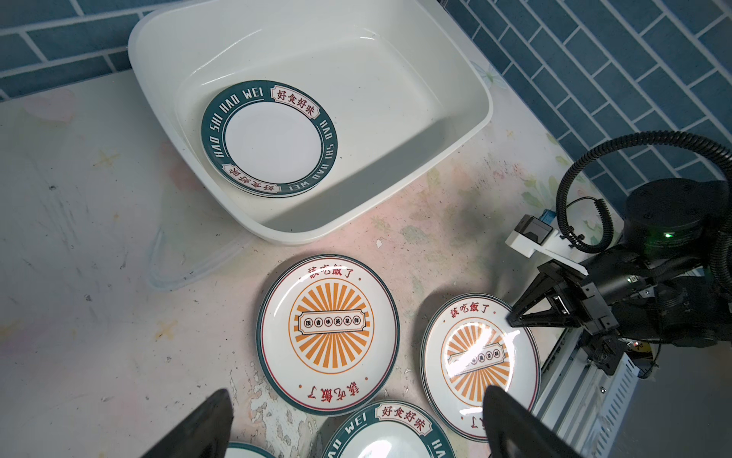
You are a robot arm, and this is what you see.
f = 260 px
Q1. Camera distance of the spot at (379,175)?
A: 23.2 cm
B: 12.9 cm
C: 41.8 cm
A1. C: 41.8 cm

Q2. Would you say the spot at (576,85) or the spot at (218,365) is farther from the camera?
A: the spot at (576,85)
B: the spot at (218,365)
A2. A: the spot at (576,85)

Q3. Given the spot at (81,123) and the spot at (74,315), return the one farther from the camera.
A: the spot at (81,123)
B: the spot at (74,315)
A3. A: the spot at (81,123)

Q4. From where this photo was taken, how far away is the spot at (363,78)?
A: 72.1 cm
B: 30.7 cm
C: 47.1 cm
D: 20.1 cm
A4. C: 47.1 cm

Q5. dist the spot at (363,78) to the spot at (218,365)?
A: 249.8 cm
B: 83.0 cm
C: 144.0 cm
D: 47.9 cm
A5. D: 47.9 cm

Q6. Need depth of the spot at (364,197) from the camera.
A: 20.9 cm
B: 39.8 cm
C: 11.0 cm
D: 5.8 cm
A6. B: 39.8 cm

